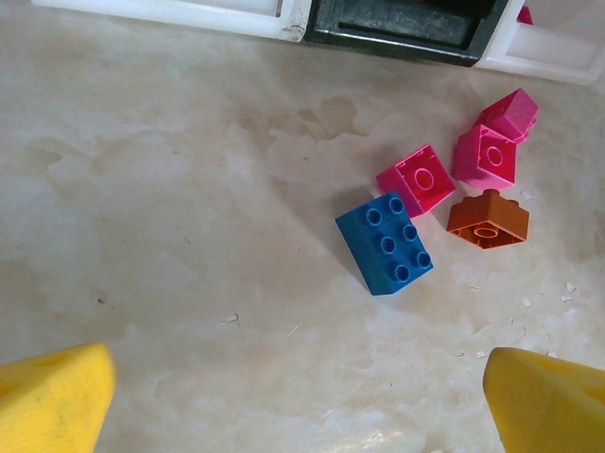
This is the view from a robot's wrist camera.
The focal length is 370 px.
1. Were this image turned on its side counterclockwise, would the pink brick near (511, 117) be shown below or above the blue lego near (379, 231)?
above
2. Pushing the blue lego near (379, 231) away from the pink brick near (511, 117): right or left, camera view?
left
